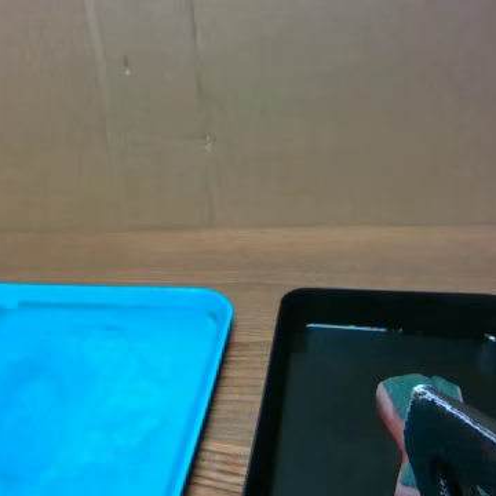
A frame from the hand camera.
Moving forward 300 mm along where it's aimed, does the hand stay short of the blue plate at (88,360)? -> no
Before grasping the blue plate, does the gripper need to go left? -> yes
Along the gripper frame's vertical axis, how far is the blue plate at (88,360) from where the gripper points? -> 195 mm down
